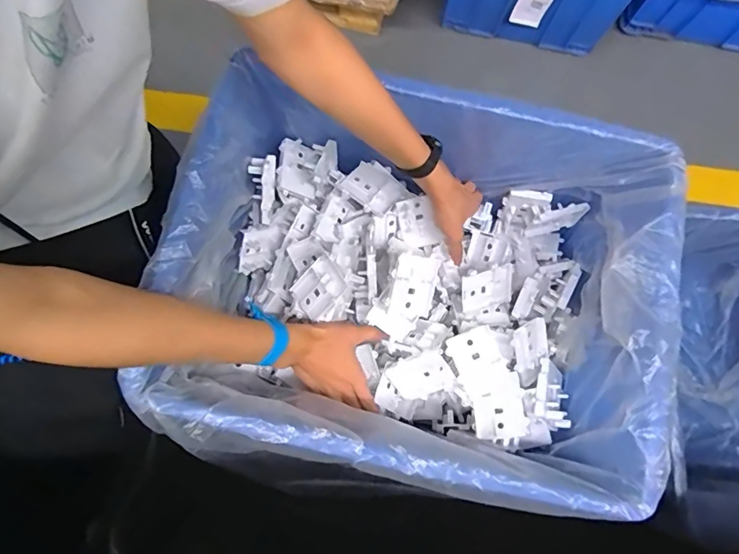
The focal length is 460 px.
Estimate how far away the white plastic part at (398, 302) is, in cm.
60.3
